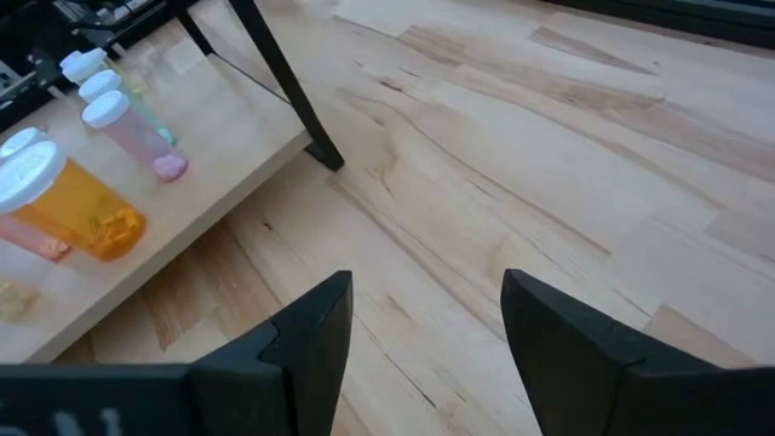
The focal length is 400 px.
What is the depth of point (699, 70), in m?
0.248
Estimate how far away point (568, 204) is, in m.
0.224
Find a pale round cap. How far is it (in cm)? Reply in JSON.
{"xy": [103, 82], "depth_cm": 25.9}
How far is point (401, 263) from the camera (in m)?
0.234
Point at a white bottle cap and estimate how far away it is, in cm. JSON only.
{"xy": [105, 109], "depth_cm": 23.5}
